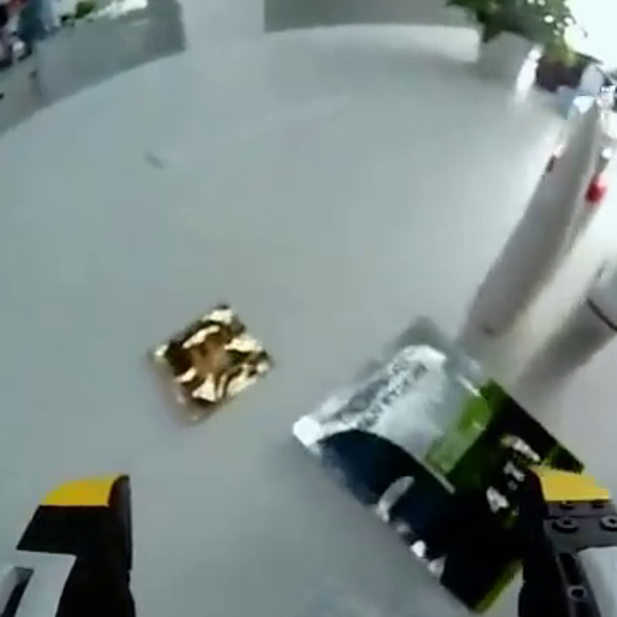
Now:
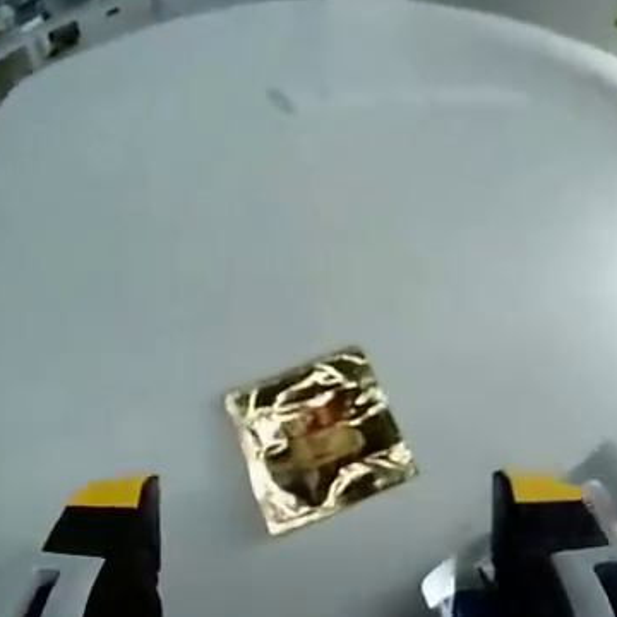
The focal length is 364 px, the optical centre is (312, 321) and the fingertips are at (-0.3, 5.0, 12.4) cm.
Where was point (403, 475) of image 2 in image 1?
[267, 368]
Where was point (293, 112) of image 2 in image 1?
[170, 162]
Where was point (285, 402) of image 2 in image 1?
[187, 344]
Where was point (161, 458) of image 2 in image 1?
[112, 409]
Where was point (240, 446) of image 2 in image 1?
[165, 376]
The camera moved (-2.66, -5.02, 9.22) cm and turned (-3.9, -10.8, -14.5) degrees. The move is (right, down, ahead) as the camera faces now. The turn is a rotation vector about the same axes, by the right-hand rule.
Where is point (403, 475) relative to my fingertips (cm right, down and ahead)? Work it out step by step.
In image 1: (267, 368)
Lens distortion: too large to triangulate
Depth ≈ 13.2 cm
Right of the camera ≈ 3.6 cm
Down from the camera ≈ 6.1 cm
From the fingertips = (right, down, depth) − fingertips = (3.6, 6.1, 13.2) − (-0.3, 5.0, 12.4) = (3.9, 1.1, 0.8) cm
Would closing now pinch that exact spot? maybe
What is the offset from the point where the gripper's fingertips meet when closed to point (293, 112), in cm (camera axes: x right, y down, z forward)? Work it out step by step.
In image 1: (170, 162)
Lens distortion: too large to triangulate
Depth ≈ 26.3 cm
Right of the camera ≈ -1.6 cm
Down from the camera ≈ -17.2 cm
From the fingertips = (right, down, depth) − fingertips = (-1.6, -17.2, 26.3) − (-0.3, 5.0, 12.4) = (-1.3, -22.2, 13.9) cm
Would closing now pinch that exact spot? no
